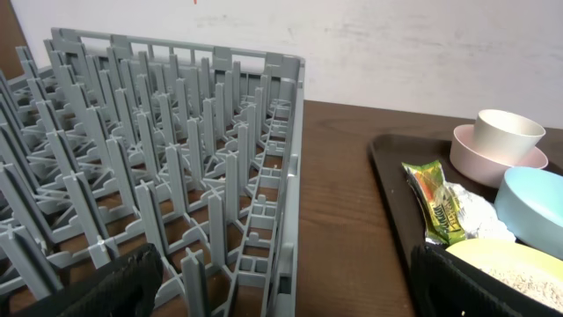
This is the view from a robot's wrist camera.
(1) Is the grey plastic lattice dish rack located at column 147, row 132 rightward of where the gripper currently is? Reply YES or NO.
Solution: NO
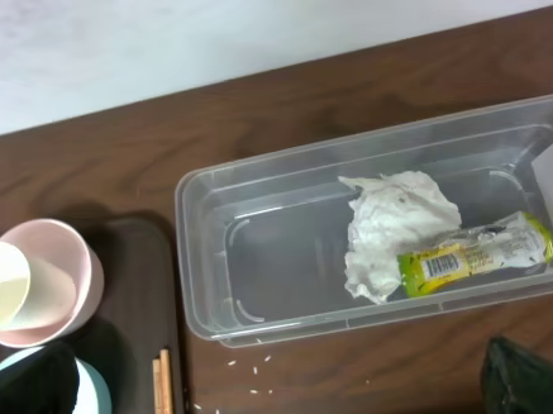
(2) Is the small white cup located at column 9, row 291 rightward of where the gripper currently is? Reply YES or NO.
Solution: NO
